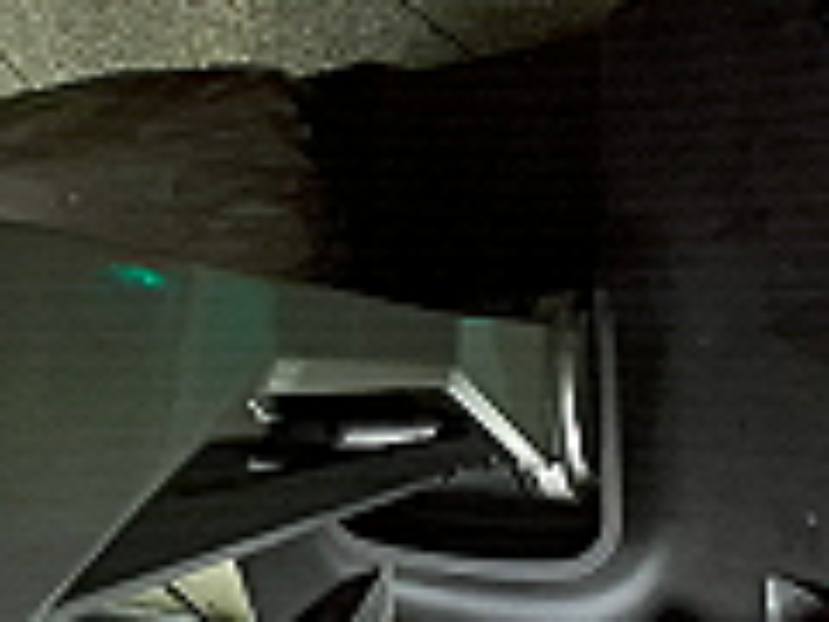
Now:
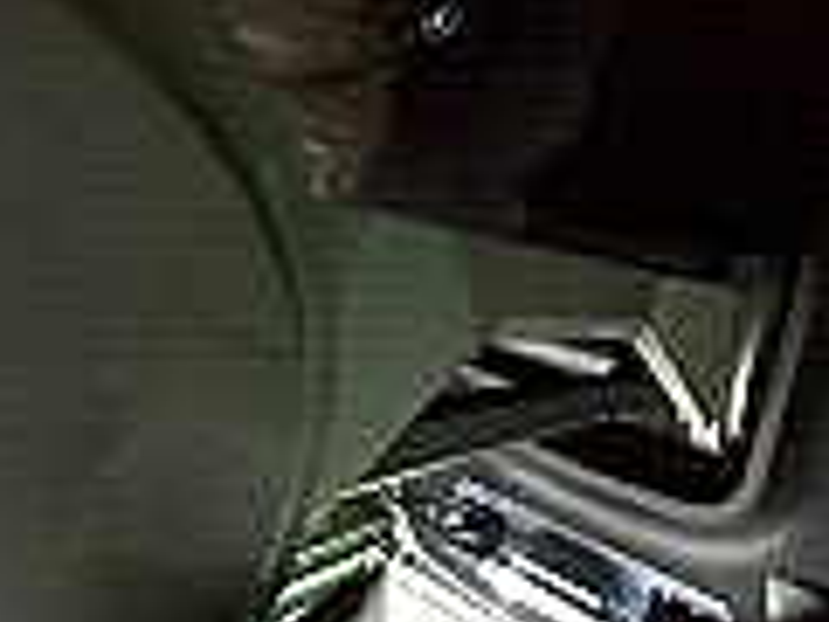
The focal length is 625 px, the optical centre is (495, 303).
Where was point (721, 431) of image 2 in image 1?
[568, 474]
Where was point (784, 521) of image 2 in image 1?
[650, 550]
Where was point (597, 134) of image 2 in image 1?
[391, 226]
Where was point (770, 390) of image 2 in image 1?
[602, 421]
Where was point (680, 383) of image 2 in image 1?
[506, 424]
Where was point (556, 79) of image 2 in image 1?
[341, 183]
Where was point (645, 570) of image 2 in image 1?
out of view
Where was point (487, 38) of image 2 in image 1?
hidden
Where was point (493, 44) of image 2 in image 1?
hidden
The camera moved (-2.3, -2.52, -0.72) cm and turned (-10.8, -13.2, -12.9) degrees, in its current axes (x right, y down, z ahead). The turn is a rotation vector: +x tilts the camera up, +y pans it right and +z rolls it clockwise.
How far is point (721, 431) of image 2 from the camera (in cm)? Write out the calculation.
In image 1: (568, 474)
Lens distortion: small
Corrected for the turn = (568, 474) rotated by (10.8, 13.2, 12.9) degrees = (686, 386)
Shift in y = 386 − 431 = -45 px
Pixels from centre = 386 − 303 = 83 px
Depth = (focal length × move down − pixels from centre × move ahead) ÷ shift = (625 × (-2.52) − 83 × (-0.72)) ÷ (-45) = (-1575 − (-59.76)) ÷ (-45) = -1515.24 ÷ (-45) = 33.7 cm
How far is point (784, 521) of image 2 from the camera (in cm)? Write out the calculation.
In image 1: (650, 550)
Lens distortion: small
Corrected for the turn = (650, 550) rotated by (10.8, 13.2, 12.9) degrees = (750, 480)
Shift in y = 480 − 521 = -41 px
Pixels from centre = 480 − 303 = 177 px
Depth = (focal length × move down − pixels from centre × move ahead) ÷ shift = (625 × (-2.52) − 177 × (-0.72)) ÷ (-41) = (-1575 − (-127.44)) ÷ (-41) = -1447.56 ÷ (-41) = 35.3 cm
